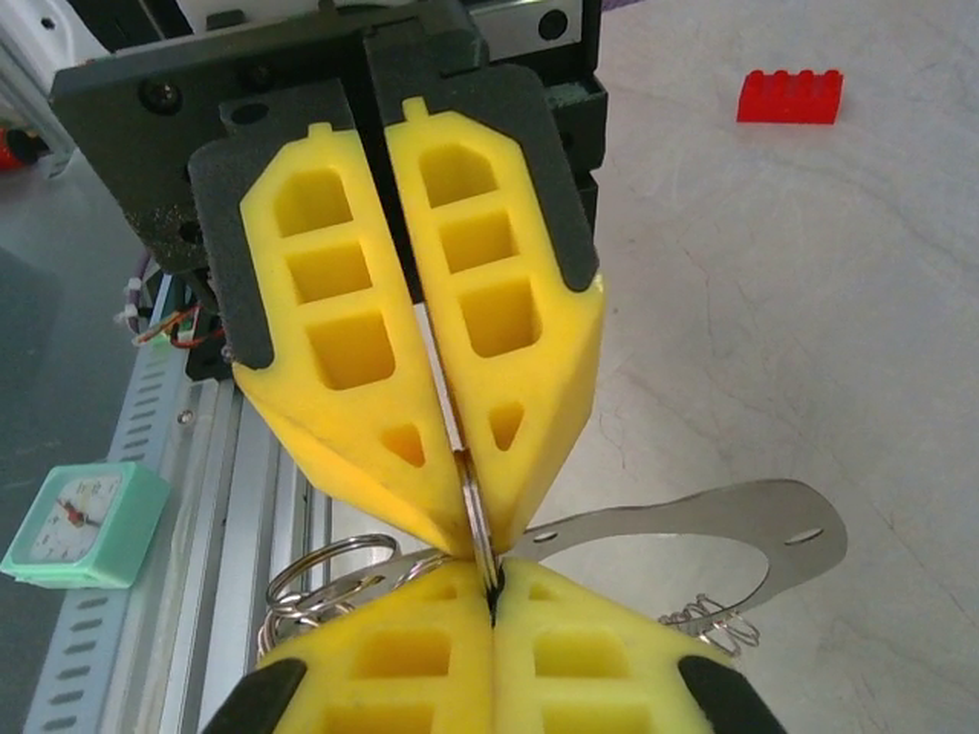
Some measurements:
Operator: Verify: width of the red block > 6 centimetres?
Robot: no
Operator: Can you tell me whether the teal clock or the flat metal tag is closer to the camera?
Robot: the flat metal tag
